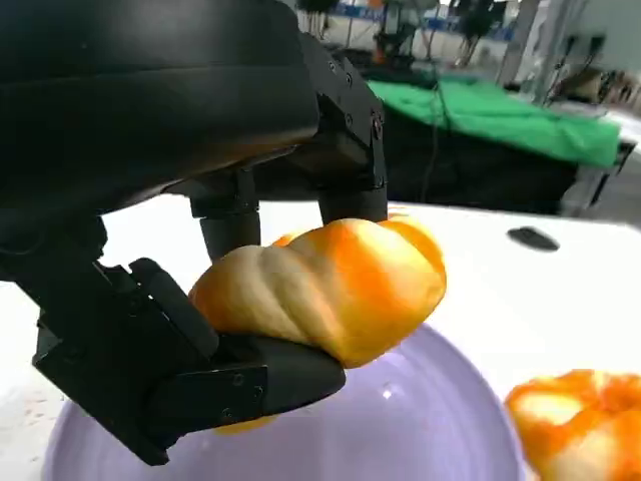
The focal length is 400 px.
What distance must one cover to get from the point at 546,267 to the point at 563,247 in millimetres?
69

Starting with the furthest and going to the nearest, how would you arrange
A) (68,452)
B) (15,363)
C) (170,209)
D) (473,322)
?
(170,209), (473,322), (15,363), (68,452)

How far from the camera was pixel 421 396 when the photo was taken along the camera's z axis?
219mm

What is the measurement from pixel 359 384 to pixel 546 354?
0.465 feet

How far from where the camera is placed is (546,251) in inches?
16.54

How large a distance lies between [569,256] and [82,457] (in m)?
0.446

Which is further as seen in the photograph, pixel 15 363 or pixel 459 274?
pixel 459 274

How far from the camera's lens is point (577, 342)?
0.939 feet

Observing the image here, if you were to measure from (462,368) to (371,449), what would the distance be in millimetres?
65

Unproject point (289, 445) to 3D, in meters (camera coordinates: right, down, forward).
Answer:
(-0.017, 0.097, 0.186)

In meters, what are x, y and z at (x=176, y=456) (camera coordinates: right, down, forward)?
(-0.067, 0.097, 0.175)

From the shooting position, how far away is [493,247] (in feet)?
1.352

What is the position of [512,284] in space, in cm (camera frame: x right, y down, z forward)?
(16.5, 3.7, 34.9)

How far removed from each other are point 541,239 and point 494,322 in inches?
7.79

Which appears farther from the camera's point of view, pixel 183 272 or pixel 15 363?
pixel 183 272

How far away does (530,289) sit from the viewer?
0.345m

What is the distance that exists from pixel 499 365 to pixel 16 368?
28.2 cm

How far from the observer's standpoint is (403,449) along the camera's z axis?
0.624 ft

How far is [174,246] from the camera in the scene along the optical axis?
0.341 meters

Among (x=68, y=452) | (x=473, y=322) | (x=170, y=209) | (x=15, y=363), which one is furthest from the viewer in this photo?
(x=170, y=209)

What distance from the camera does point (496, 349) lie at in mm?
270

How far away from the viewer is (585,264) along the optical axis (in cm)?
40.5

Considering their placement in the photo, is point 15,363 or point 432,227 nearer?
point 15,363
